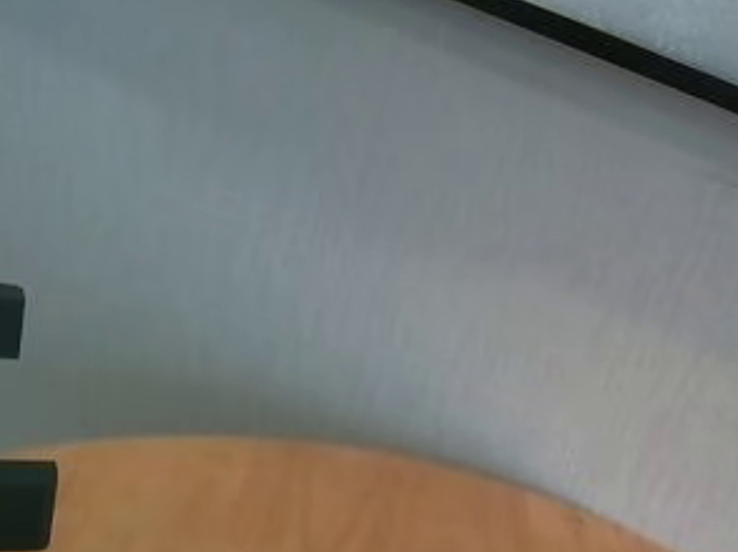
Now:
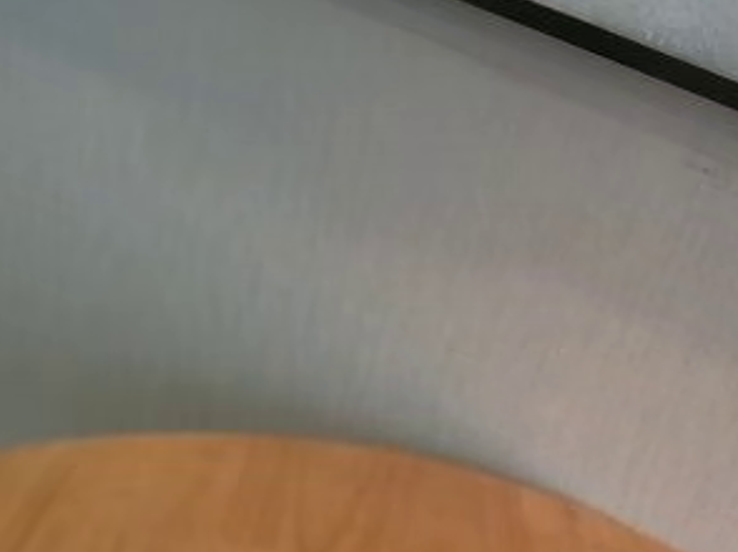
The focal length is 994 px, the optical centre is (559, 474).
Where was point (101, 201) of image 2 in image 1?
[111, 205]
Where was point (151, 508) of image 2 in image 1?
[158, 510]
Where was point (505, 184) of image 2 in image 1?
[514, 190]
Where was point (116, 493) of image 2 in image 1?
[123, 495]
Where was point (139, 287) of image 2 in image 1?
[148, 290]
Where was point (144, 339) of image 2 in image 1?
[152, 343]
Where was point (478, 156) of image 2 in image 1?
[487, 162]
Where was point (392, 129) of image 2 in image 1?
[402, 134]
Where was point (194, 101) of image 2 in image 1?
[205, 106]
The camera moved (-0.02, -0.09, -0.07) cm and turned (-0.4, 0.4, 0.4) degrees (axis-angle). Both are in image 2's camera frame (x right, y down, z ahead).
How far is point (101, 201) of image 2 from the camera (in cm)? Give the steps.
In image 1: (111, 205)
Lens distortion: small
Without the rotation = (111, 205) rotated by (0.4, -0.4, -0.4) degrees = (100, 200)
Parallax in x = 100 - 101 = -1 px, too small to triangulate
Estimated depth ≈ 64.1 cm
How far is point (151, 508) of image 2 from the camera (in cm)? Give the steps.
In image 1: (158, 510)
Lens distortion: small
Without the rotation = (158, 510) rotated by (0.4, -0.4, -0.4) degrees = (150, 506)
Parallax in y = 506 - 508 = -2 px, too small to triangulate
Estimated depth ≈ 46.8 cm
